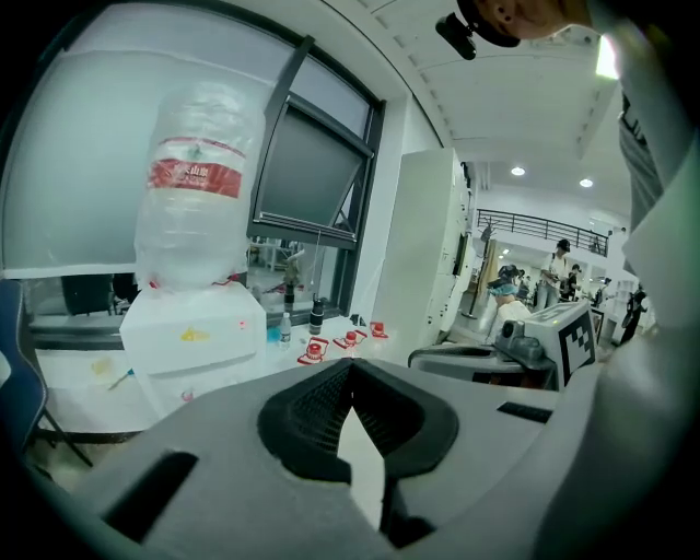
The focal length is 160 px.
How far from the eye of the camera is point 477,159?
1.68 m

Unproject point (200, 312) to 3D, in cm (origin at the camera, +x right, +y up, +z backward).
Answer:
(-28.1, -6.6, -25.0)

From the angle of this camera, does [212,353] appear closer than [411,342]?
Yes

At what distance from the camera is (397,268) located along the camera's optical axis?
1.19m

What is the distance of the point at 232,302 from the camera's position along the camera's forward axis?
319mm

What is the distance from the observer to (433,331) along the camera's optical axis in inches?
55.26

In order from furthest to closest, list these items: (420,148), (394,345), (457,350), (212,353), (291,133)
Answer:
(420,148), (394,345), (291,133), (212,353), (457,350)

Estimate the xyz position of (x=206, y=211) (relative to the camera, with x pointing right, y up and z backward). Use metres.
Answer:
(-0.268, 0.125, -0.242)

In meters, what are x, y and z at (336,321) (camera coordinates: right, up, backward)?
(-0.105, -0.379, -1.410)

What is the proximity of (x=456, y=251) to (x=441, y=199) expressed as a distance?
595mm

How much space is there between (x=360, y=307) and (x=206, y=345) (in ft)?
4.09

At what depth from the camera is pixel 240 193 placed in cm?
29.9

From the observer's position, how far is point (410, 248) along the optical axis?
3.660ft

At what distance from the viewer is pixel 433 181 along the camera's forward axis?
976 millimetres

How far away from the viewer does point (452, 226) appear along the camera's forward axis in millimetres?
1055

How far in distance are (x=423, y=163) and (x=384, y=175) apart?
346 mm

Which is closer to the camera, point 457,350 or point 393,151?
point 457,350

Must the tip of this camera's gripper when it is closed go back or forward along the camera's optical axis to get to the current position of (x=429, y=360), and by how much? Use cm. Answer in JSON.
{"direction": "forward", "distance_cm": 3.1}

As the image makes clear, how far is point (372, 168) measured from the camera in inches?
51.19

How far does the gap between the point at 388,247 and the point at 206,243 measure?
1.15m

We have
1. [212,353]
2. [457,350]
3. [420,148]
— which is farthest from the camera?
[420,148]

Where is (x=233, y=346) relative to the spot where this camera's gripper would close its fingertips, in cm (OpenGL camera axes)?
(-25.2, -9.3, -18.6)

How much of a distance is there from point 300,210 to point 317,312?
71.7 centimetres

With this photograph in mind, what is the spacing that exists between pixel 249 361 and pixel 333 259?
1.33 meters

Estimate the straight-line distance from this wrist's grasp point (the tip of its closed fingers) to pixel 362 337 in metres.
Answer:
0.96

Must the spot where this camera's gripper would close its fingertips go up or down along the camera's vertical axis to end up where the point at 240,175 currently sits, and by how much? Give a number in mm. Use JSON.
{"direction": "up", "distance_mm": 271}

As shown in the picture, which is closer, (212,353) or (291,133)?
(212,353)
